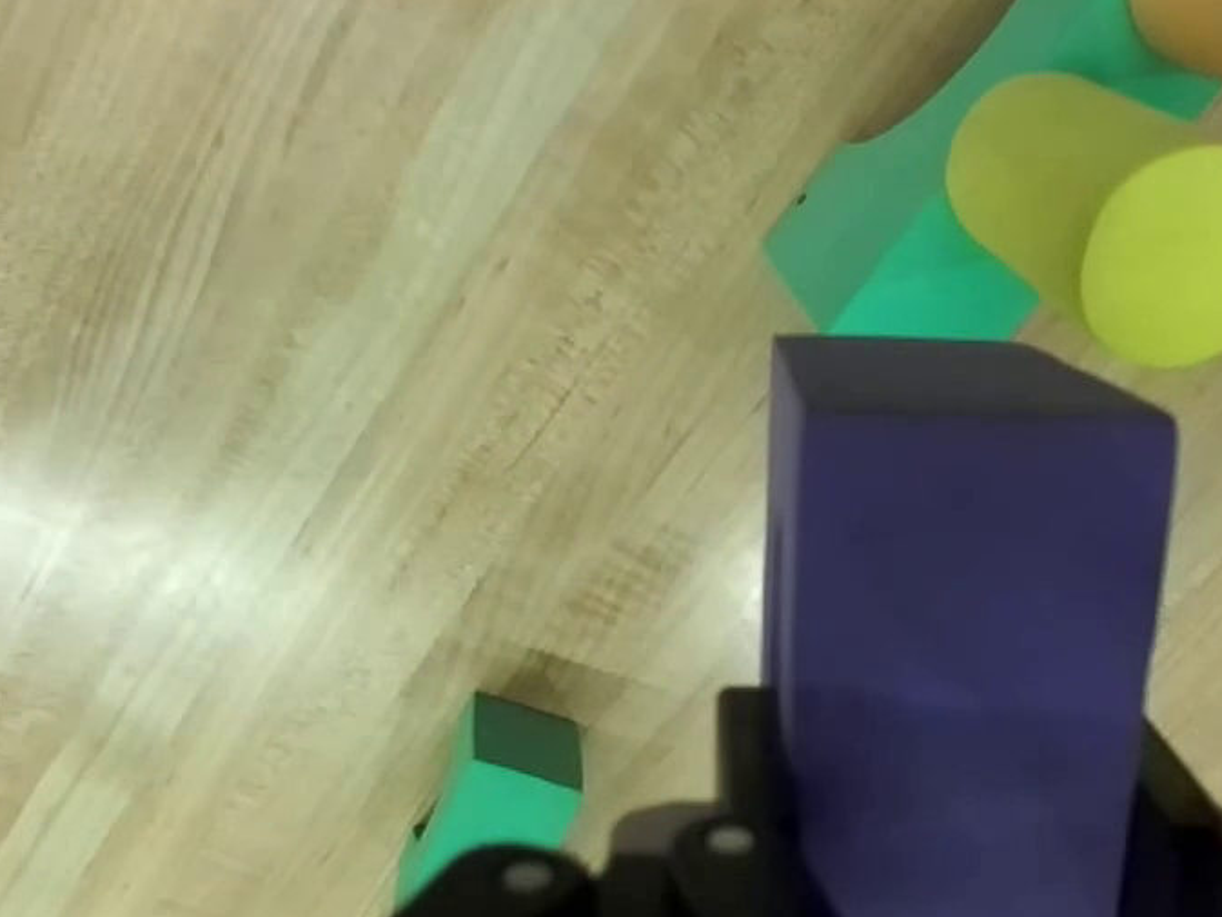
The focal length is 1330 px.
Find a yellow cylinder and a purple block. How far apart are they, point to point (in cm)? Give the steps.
Yellow cylinder: at (1130, 213), depth ≈ 21.8 cm
Purple block: at (968, 463), depth ≈ 13.3 cm
Difference in the image plane ≈ 6.8 cm
Depth difference = 21.8 - 13.3 = 8.5 cm
Distance = sqrt(difference in the image plane^2 + depth difference^2) = sqrt(6.8^2 + 8.5^2) = 10.9 cm
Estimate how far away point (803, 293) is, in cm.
32.9
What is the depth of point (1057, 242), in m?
0.232
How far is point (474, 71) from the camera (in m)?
0.339
